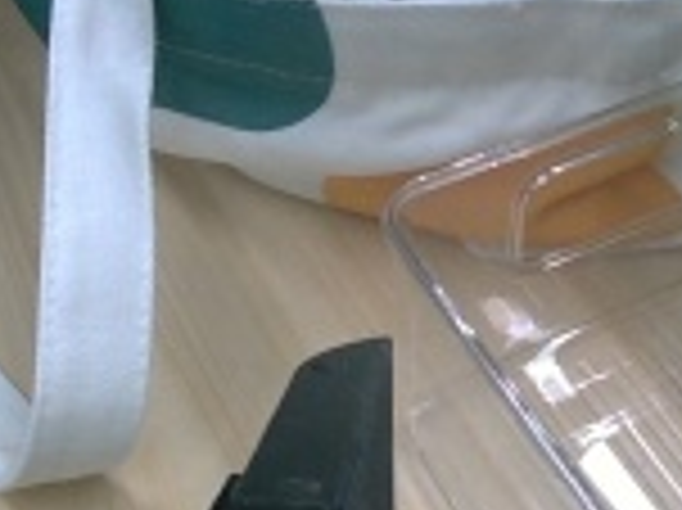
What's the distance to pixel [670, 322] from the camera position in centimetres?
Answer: 26.7 centimeters
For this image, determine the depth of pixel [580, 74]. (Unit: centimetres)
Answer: 21.7 centimeters
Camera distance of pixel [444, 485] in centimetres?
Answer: 23.9 centimeters
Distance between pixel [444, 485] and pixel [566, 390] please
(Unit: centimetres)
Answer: 4.3 centimeters
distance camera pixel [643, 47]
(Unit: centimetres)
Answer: 20.9 centimeters
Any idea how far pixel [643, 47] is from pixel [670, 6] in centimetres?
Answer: 1.0 centimeters
